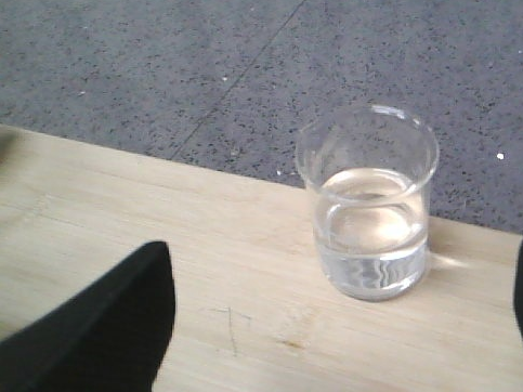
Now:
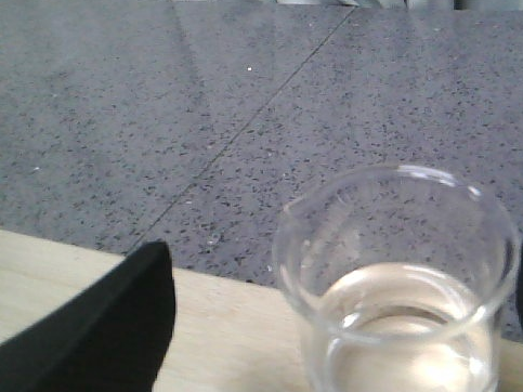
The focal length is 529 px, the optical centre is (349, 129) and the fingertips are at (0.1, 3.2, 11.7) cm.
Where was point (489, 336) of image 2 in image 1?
[420, 205]
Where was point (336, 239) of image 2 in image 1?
[331, 152]
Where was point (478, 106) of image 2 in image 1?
[444, 51]
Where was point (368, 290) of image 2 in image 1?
[352, 183]
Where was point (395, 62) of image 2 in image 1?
[379, 8]
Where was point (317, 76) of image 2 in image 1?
[312, 18]
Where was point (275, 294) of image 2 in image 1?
[286, 188]
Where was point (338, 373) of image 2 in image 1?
[334, 224]
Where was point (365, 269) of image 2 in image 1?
[350, 170]
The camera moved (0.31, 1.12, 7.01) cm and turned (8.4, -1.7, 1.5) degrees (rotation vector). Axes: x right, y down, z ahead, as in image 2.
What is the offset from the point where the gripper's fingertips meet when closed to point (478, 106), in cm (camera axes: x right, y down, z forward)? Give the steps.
Match in image 1: (444, 51)
Lens distortion: small
Corrected for the turn = (444, 51) rotated by (-8.4, 1.7, -1.5) degrees = (458, 126)
Shift in x = 458 - 478 = -20 px
Pixels from centre = 458 - 349 = 109 px
Depth = (focal length × move right - pixels from centre × move ahead) / shift = (529 × 0.31 - 109 × 7.01) / (-20) = (163.99 - 764.09) / (-20) = -600.1 / (-20) = 30.0 cm
Right of the camera = (x - centre x) × depth / focal length = (478 - 349) × 30.0 / 529 = 7.3 cm
Down from the camera = (y - centre y) × depth / focal length = (106 - 129) × 30.0 / 529 = -1.3 cm
From the fingertips = (right, down, depth) - fingertips = (7.3, -1.3, 30.0) - (0.1, 3.2, 11.7) = (7.2, -4.5, 18.3) cm
Would closing now pinch that exact spot? no
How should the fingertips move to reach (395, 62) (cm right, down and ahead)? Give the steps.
Match in image 1: (379, 8)
Lens distortion: small
Corrected for the turn = (379, 8) rotated by (-8.4, 1.7, -1.5) degrees = (392, 86)
Shift in y = 86 - 62 = 24 px
Pixels from centre = 86 - 129 = -43 px
Depth = (focal length × move down - pixels from centre × move ahead) / shift = (529 × 1.12 - (-43) × 7.01) / 24 = (592.48 - (-301.43)) / 24 = 893.91 / 24 = 37.2 cm
Right of the camera = (x - centre x) × depth / focal length = (395 - 349) × 37.2 / 529 = 3.2 cm
Down from the camera = (y - centre y) × depth / focal length = (62 - 129) × 37.2 / 529 = -4.7 cm
From the fingertips = (right, down, depth) - fingertips = (3.2, -4.7, 37.2) - (0.1, 3.2, 11.7) = (3.1, -7.9, 25.5) cm
Would closing now pinch that exact spot? no
